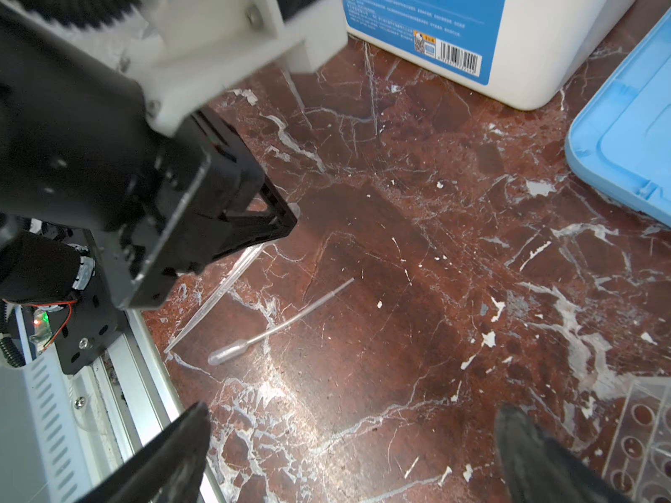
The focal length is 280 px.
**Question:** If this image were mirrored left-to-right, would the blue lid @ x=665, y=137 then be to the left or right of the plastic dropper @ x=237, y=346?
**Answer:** left

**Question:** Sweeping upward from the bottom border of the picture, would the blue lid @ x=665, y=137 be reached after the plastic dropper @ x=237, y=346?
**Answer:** yes

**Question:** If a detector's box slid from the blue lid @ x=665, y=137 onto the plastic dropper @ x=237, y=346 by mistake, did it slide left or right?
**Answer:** left

